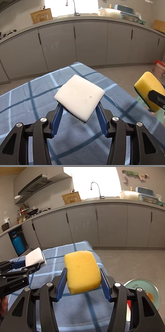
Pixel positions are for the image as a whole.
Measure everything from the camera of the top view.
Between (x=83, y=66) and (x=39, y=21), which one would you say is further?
(x=39, y=21)

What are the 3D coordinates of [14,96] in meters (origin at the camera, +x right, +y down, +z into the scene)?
(-0.273, 0.056, 0.258)

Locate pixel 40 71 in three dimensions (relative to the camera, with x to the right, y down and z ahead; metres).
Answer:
(-0.610, -0.162, 1.136)

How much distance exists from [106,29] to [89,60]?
1.632 feet

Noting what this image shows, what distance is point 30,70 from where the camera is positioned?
1089 millimetres

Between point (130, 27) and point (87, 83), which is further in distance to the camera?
point (130, 27)

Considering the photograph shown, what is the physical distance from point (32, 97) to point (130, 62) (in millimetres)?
1473

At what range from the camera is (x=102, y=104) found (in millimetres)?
238

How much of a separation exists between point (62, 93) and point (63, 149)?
5.48 inches

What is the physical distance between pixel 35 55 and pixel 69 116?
1.05 metres

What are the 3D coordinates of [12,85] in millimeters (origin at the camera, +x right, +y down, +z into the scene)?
(-1188, 56, 1089)

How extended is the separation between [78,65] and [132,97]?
282mm

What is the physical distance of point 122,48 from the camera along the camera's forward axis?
42.92 inches

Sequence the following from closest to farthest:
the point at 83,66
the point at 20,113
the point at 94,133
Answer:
the point at 94,133 < the point at 20,113 < the point at 83,66

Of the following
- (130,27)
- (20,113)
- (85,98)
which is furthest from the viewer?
(130,27)

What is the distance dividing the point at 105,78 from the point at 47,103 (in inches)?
9.11

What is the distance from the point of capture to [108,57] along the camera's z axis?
116.6 cm

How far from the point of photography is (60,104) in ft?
0.35

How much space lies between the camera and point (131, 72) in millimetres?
1203

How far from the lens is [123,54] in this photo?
3.775 ft

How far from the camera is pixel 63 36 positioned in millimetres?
889

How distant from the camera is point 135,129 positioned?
2.39 inches

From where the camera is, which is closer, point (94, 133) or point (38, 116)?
point (94, 133)
